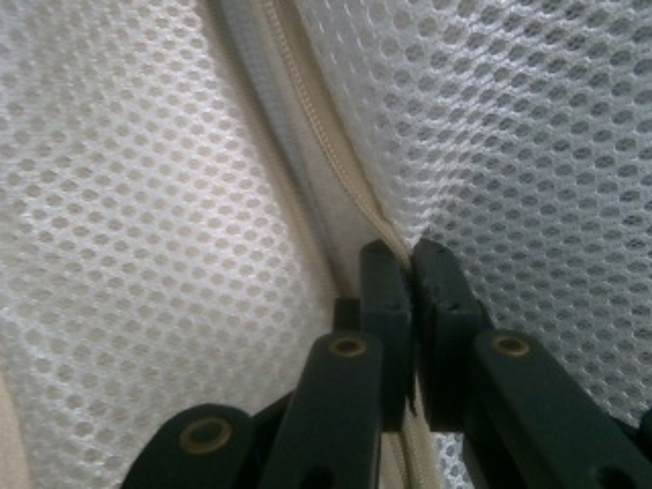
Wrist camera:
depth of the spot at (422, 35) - 7.6 cm
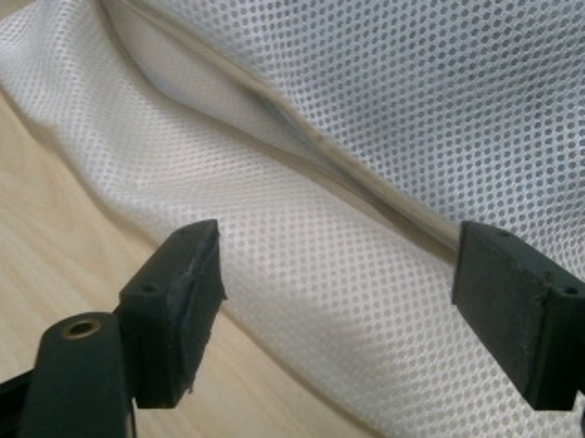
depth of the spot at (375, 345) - 15.1 cm
